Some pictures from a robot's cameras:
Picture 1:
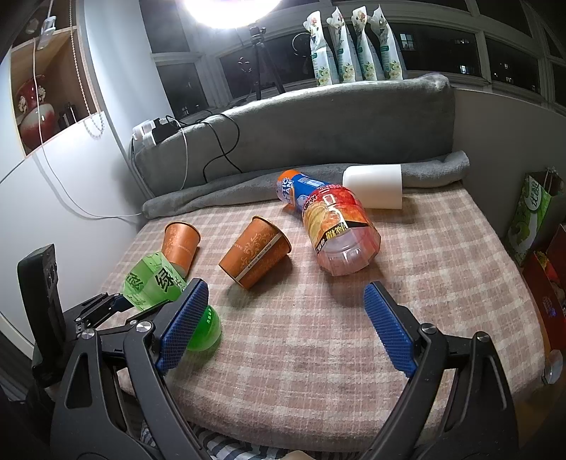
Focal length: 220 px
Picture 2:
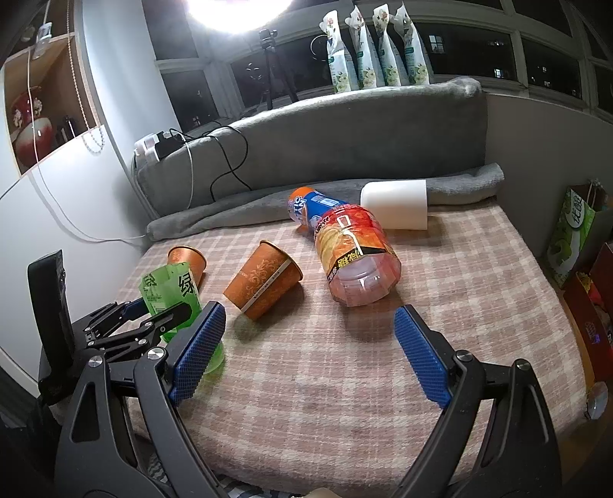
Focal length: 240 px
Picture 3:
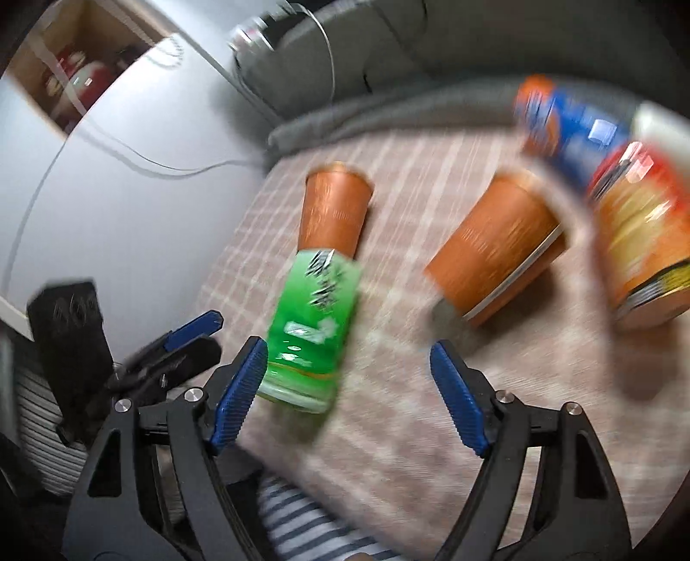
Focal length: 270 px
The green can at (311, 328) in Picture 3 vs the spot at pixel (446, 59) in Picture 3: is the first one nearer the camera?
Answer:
Yes.
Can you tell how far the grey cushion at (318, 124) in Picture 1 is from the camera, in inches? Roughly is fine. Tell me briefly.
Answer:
Roughly 15 inches from the viewpoint.
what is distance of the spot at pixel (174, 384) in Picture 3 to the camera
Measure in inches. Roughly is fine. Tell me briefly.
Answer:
Looks like 4 inches.
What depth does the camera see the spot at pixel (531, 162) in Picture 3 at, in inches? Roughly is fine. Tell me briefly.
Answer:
The camera is 8 inches from the spot at pixel (531, 162) in Picture 3.
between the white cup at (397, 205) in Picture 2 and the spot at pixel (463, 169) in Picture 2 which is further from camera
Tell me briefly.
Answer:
The spot at pixel (463, 169) in Picture 2.
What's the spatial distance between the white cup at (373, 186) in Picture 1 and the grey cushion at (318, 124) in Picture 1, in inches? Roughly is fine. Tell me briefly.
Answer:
My estimate is 7 inches.
